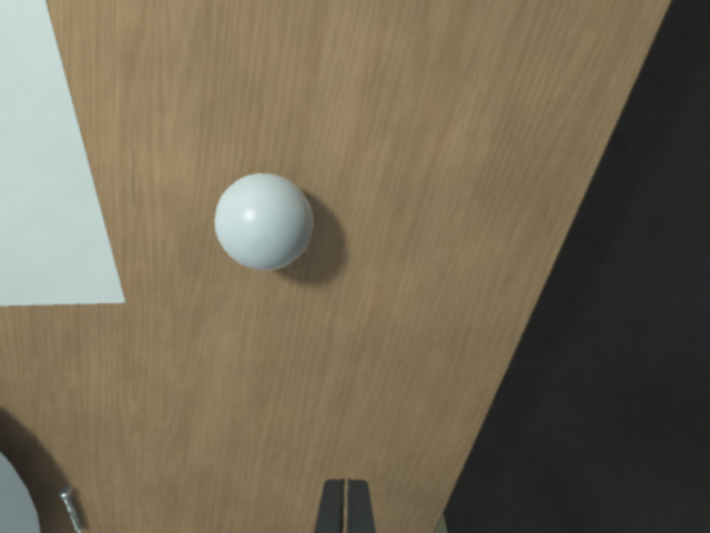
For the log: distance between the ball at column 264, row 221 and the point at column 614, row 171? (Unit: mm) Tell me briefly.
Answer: Looks like 317 mm.
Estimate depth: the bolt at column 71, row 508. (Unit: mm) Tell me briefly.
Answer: 288 mm or so.
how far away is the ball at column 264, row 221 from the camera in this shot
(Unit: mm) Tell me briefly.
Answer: Its depth is about 174 mm.
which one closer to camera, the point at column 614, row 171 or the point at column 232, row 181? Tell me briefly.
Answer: the point at column 232, row 181
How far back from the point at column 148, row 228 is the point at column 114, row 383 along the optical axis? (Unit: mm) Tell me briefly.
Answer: My estimate is 37 mm.
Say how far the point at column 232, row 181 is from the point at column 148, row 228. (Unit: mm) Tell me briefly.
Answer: Close to 50 mm.
